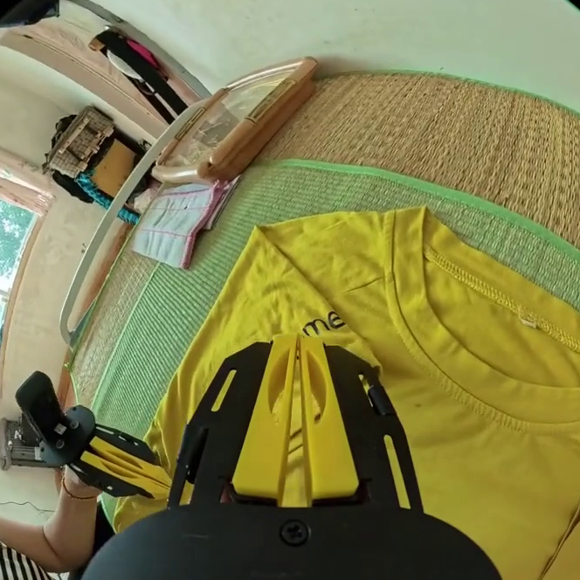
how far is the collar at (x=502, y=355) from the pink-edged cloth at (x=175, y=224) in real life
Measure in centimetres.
62.6 centimetres
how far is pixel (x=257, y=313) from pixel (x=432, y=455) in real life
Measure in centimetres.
24.6 centimetres
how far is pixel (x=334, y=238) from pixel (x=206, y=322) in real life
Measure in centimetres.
20.7 centimetres
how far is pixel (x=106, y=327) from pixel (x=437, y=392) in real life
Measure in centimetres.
80.5 centimetres
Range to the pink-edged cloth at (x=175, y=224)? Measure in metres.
0.540 metres
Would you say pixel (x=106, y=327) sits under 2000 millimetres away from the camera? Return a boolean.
true
